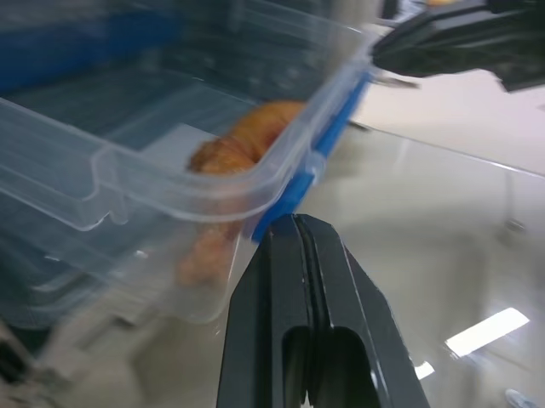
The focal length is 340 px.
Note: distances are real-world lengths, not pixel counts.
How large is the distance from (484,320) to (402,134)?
19.7 cm

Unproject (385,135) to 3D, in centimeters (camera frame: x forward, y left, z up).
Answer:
(31.0, -10.4, 6.5)

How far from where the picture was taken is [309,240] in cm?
7.5

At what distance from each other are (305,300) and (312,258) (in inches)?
0.42

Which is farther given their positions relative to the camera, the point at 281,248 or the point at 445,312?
the point at 445,312

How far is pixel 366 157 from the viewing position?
278 millimetres

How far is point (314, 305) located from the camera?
61mm

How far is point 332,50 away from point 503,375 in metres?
0.223

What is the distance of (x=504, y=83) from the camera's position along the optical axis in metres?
0.158

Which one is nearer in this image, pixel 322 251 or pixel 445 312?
pixel 322 251

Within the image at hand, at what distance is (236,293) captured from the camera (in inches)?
2.53

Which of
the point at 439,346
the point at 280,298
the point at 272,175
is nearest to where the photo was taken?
the point at 280,298

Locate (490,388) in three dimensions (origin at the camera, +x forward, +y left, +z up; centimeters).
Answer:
(13.2, -8.7, -7.3)

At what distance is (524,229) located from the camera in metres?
0.212

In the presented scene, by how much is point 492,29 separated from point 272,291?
0.512 ft

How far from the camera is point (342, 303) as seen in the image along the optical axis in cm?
6.1

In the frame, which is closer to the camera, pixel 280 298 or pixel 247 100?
pixel 280 298

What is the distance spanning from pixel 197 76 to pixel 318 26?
0.112 m

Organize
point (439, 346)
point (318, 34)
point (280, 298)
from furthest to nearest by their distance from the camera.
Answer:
point (318, 34), point (439, 346), point (280, 298)

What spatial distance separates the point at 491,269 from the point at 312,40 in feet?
0.649

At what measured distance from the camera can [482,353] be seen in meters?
0.144

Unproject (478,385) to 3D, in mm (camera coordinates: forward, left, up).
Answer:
(133, -83, -73)

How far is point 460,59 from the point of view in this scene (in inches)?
6.07
